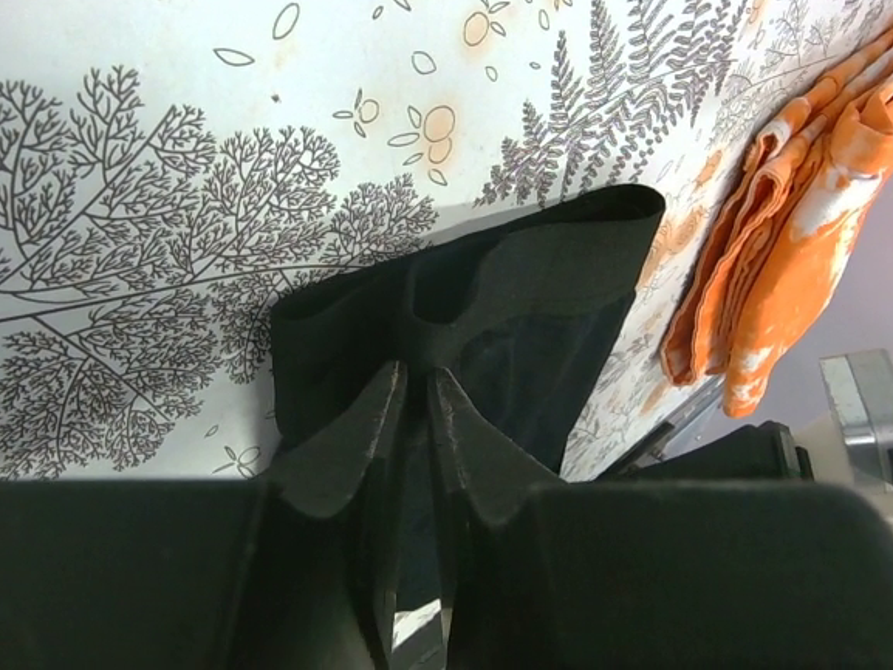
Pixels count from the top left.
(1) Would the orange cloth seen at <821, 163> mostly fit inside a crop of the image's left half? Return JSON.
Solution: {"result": "no"}
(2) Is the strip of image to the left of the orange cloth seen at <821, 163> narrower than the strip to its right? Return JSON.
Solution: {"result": "no"}
